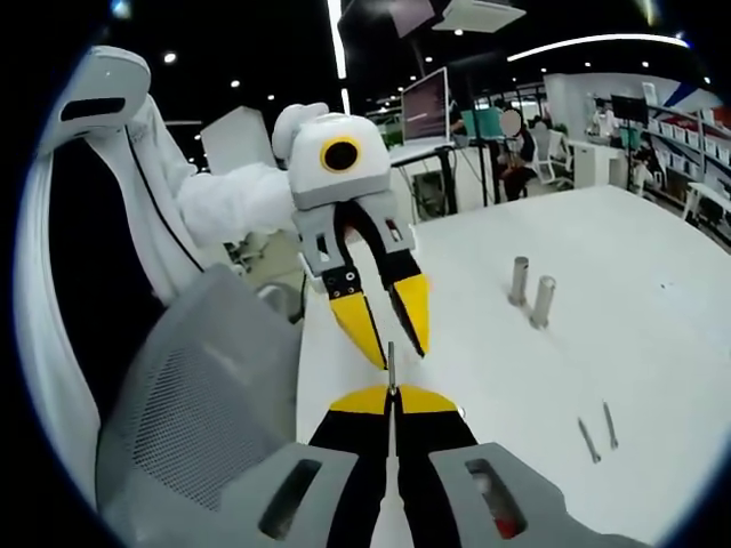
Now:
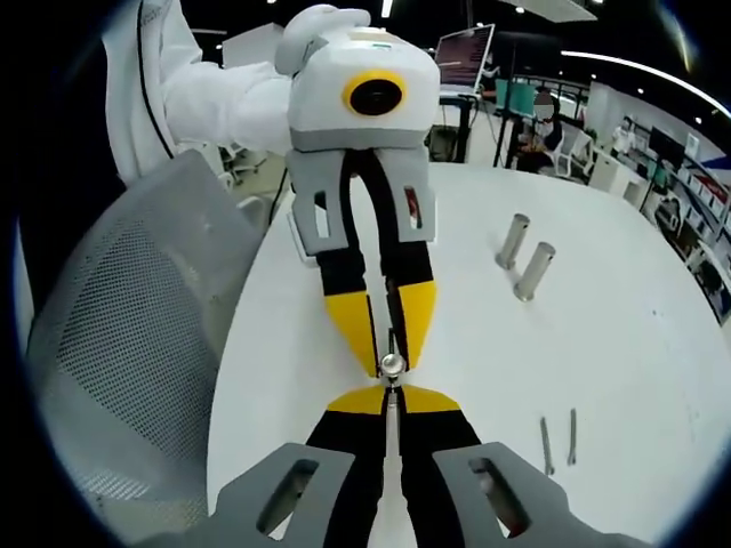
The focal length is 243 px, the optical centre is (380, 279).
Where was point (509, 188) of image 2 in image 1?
[503, 224]
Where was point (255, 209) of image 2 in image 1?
[275, 296]
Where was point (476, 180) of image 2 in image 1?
[471, 226]
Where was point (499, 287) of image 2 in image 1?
[515, 322]
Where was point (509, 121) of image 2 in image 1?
[485, 148]
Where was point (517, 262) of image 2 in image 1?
[527, 297]
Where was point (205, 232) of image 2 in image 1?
[246, 334]
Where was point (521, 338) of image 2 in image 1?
[545, 362]
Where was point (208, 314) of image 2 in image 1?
[266, 406]
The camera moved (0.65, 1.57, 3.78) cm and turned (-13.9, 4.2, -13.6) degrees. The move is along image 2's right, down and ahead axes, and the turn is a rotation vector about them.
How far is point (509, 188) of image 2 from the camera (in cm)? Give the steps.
Match in image 1: (503, 224)
Lens distortion: too large to triangulate
Depth ≈ 42.7 cm
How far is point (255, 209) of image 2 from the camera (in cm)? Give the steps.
Match in image 1: (275, 296)
Lens distortion: too large to triangulate
Depth ≈ 80.9 cm
